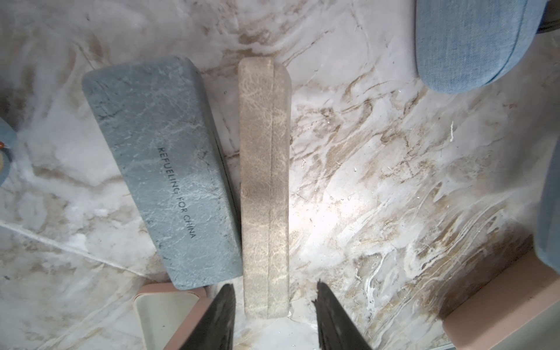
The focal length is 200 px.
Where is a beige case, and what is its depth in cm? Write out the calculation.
Position in the image: (263, 182)
Edges: (240, 187), (288, 186)
Size in pixels = sqrt((288 - 240)^2 + (187 - 186)^2) = 48 px
Actual size: about 2.7 cm
Depth = focal length * actual size / size in pixels = 200 * 2.7 / 48 = 11.2 cm
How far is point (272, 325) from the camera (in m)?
0.24
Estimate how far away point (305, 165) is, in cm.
17.8
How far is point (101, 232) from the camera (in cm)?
17.6
